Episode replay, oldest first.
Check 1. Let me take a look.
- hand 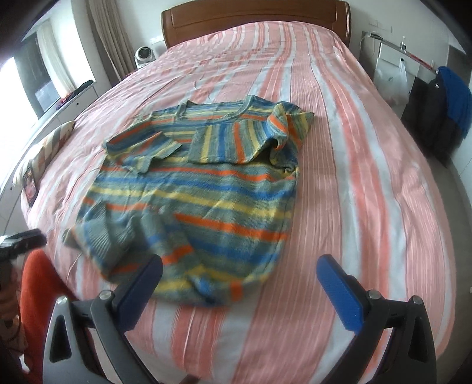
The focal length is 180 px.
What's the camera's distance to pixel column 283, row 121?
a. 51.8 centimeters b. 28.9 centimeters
b.
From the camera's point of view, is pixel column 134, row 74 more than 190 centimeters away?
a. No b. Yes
a.
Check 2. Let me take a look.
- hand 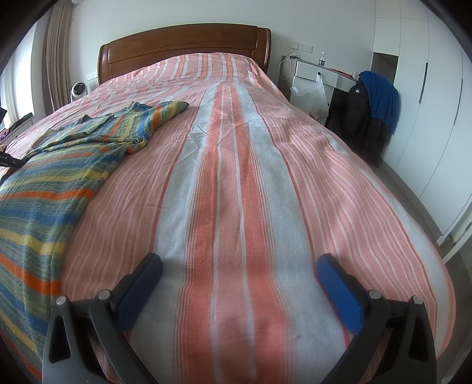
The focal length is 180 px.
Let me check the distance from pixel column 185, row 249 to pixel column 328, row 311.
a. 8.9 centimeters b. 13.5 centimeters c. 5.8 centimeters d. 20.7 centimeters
a.
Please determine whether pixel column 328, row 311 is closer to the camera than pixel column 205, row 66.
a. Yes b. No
a.
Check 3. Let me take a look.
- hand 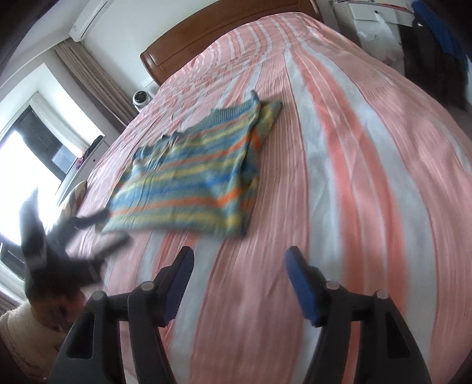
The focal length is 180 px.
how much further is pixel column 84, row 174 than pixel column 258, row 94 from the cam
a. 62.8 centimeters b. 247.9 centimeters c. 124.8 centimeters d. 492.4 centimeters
c.
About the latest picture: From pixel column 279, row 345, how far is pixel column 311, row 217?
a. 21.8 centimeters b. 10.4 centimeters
b.
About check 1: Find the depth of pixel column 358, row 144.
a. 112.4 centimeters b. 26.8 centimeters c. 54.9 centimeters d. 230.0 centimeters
b.
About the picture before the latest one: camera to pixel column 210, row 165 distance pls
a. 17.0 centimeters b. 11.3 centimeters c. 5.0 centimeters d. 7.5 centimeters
a.
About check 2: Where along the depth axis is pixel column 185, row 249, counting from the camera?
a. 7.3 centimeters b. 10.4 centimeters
b.
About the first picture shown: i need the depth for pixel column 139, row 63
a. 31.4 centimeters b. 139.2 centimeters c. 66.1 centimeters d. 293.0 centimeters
b.
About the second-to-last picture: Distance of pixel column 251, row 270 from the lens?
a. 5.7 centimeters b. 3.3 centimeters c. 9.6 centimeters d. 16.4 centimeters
c.
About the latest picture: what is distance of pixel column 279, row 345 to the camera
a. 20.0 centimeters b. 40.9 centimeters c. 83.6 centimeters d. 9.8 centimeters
d.
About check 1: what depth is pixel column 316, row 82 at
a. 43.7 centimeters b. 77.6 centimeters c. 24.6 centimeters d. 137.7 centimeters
a.
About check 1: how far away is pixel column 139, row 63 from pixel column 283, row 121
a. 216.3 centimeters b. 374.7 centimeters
a.
